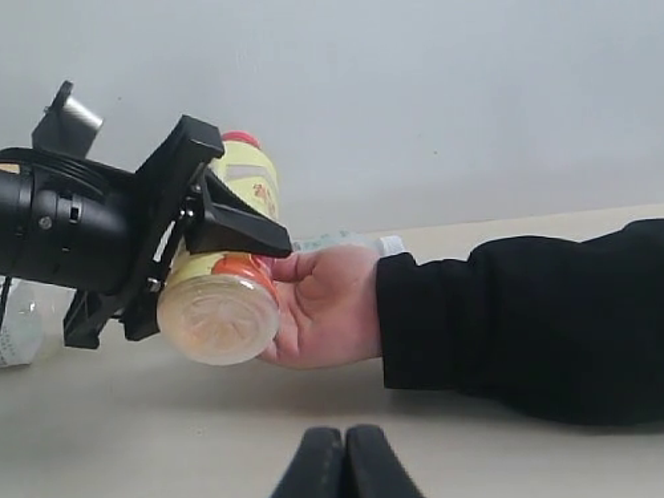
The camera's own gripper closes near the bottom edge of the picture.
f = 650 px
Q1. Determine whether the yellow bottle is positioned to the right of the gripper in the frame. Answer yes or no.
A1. no

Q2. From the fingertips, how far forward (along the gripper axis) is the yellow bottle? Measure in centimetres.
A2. approx. 19.9 cm

